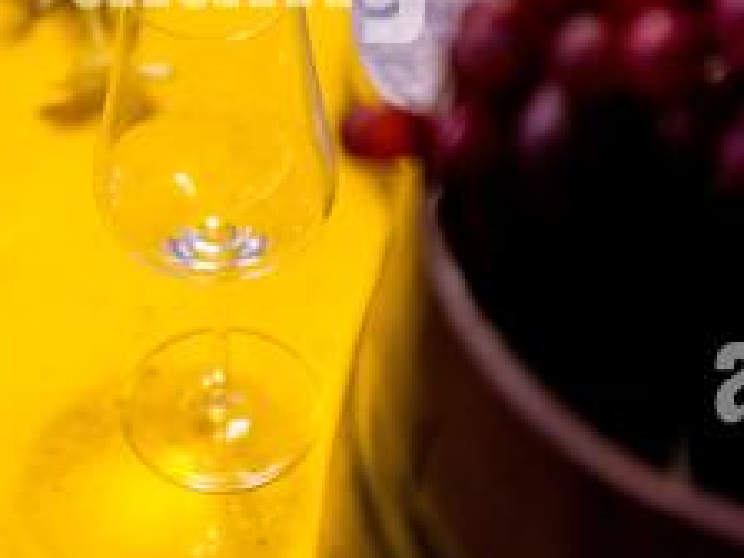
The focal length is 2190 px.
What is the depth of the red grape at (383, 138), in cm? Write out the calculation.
Endpoints: (340, 134), (425, 134)
True size ≈ 2.9 cm
Size in the image = 425 − 340 = 85 px
Depth = focal length × true size ÷ size in the image = 2190 × 2.9 ÷ 85 = 74.7 cm
